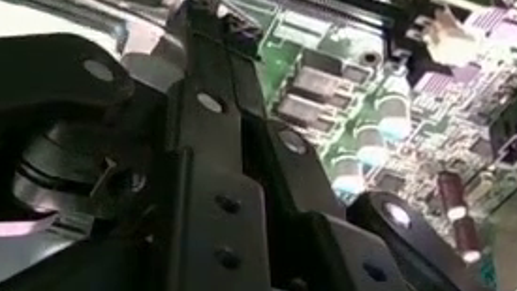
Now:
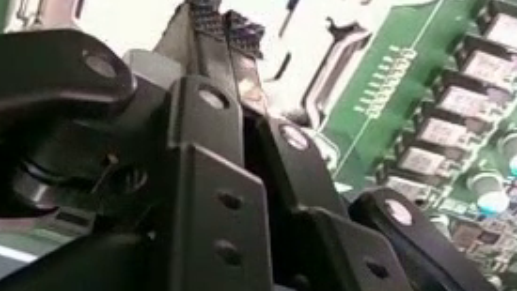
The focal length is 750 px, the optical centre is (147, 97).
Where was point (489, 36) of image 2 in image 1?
[300, 83]
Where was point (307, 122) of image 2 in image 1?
hidden
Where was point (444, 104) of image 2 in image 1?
hidden
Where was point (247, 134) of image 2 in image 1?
on the gripper
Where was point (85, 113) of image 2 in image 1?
on the gripper
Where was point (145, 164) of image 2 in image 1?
on the gripper
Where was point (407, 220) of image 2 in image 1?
on the gripper
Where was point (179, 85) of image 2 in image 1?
on the gripper
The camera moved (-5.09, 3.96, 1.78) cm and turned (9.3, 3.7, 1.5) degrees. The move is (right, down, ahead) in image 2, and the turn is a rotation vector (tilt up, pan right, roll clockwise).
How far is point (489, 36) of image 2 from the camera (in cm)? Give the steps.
In image 1: (300, 83)
Lens distortion: small
Without the rotation = (300, 83) rotated by (-9.3, -3.7, -1.5) degrees = (252, 202)
Shift in x = 252 - 489 = -237 px
Pixels from centre = 252 - 147 = 105 px
Depth = (focal length × move right - pixels from centre × move ahead) / shift = (750 × (-5.09) - 105 × 1.78) / (-237) = (-3817.5 - 186.9) / (-237) = -4004.4 / (-237) = 16.9 cm
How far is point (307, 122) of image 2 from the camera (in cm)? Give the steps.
In image 1: hidden, so can't triangulate
Depth ≈ 18.9 cm
